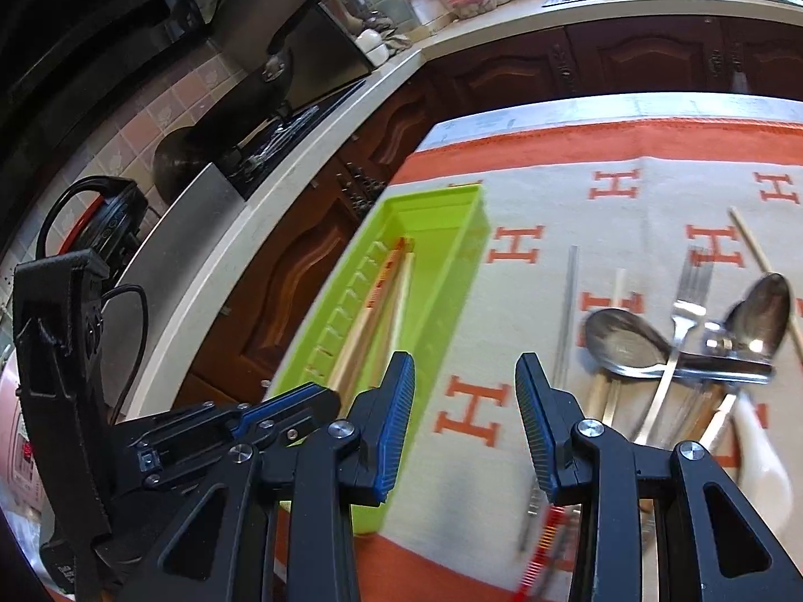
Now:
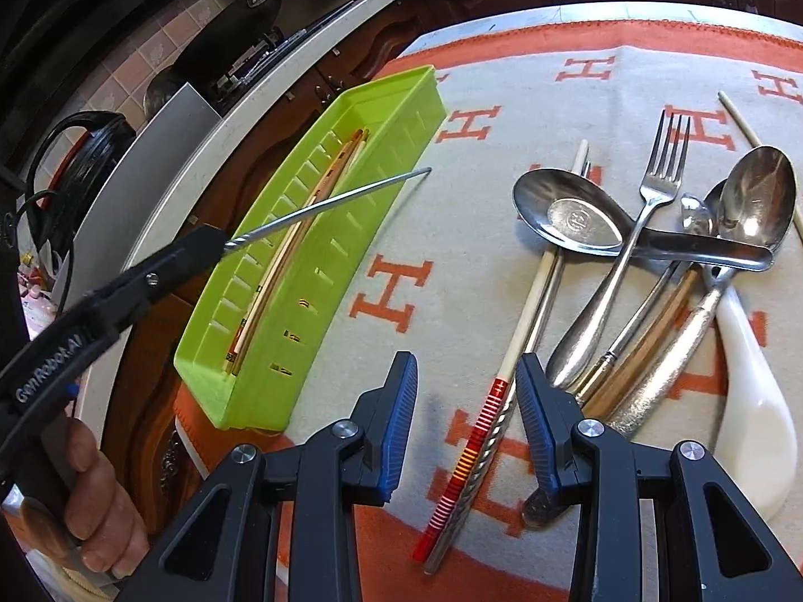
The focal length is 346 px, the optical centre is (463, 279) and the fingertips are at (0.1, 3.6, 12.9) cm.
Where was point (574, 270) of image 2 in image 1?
[628, 390]
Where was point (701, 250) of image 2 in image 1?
[722, 368]
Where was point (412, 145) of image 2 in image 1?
[466, 263]
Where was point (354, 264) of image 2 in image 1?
[430, 383]
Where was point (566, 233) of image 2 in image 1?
[620, 361]
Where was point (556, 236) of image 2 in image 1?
[613, 363]
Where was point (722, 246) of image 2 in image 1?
[737, 364]
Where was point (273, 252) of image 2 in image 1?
[333, 364]
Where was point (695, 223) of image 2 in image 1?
[716, 342]
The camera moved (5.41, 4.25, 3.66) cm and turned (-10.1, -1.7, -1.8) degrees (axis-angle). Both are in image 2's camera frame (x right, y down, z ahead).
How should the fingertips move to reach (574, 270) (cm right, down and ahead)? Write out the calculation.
Match in image 1: (628, 390)
Lens distortion: too large to triangulate
Depth ≈ 16.0 cm
Right of the camera ≈ 5.3 cm
Down from the camera ≈ -0.4 cm
From the fingertips = (right, down, depth) − fingertips = (5.3, -0.4, 16.0) − (0.1, 3.6, 12.9) = (5.2, -4.0, 3.1) cm
Is that point where the fingertips would close? no
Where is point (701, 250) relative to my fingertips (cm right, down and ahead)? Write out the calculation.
Match in image 1: (722, 368)
Lens distortion: too large to triangulate
Depth ≈ 12.0 cm
Right of the camera ≈ 10.0 cm
Down from the camera ≈ -1.2 cm
From the fingertips = (right, down, depth) − fingertips = (10.0, -1.2, 12.0) − (0.1, 3.6, 12.9) = (9.9, -4.8, -0.9) cm
Is that point where the fingertips would close? no
